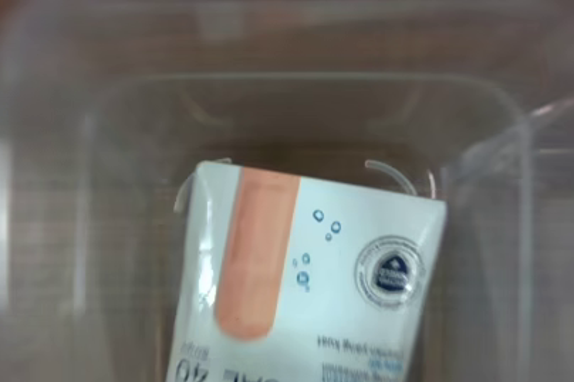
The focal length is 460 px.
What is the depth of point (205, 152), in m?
0.20
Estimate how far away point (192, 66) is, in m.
0.20
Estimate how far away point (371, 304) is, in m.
0.15
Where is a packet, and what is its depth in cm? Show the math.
Position in the image: (313, 250)
Opposite edges: (176, 321), (409, 361)
Span in the image = sqrt((409 - 176)**2 + (361 - 321)**2) = 236 px
Physical span ~ 7.7 cm
Depth = focal length * physical span / span in the image = 460 * 7.7 / 236 = 15.0 cm
